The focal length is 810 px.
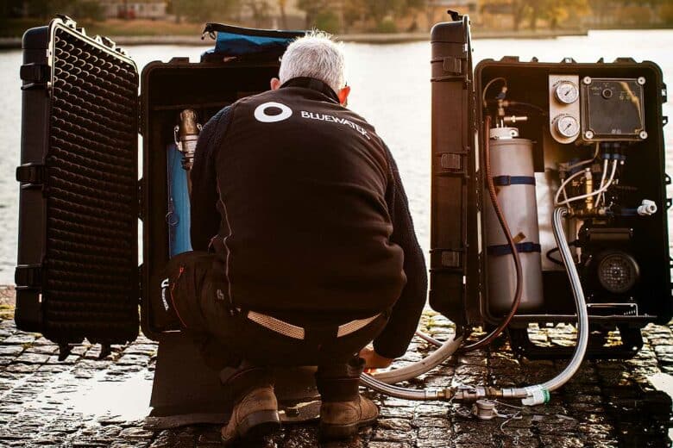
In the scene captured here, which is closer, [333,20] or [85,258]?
[85,258]

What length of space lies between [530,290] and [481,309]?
313 millimetres

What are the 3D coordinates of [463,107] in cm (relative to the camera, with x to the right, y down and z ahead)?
(60, -55, 385)

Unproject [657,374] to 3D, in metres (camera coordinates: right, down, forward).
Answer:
(1.64, 0.77, 4.15)

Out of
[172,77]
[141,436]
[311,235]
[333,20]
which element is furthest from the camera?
[333,20]

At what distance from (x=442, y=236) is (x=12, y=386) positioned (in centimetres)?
220

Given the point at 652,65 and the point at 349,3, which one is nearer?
the point at 652,65

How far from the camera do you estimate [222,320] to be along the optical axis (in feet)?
10.1

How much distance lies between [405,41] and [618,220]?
21.3 meters

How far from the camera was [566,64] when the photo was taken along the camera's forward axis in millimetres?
4238

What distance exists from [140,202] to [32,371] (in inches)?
42.0

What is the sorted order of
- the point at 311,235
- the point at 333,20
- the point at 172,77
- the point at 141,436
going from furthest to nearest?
1. the point at 333,20
2. the point at 172,77
3. the point at 141,436
4. the point at 311,235

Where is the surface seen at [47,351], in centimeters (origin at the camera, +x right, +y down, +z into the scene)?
(-159, 70, 447)

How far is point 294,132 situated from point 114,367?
1999 millimetres

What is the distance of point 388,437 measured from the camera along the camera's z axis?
132 inches

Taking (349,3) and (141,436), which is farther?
(349,3)

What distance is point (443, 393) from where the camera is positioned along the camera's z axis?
3629 mm

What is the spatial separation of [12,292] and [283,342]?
3.59 metres

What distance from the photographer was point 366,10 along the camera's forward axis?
24.7 metres

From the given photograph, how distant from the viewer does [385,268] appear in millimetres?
2975

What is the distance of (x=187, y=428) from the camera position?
3.43 meters

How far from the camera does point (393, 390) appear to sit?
12.1 feet

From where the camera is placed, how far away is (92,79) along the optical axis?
370 centimetres
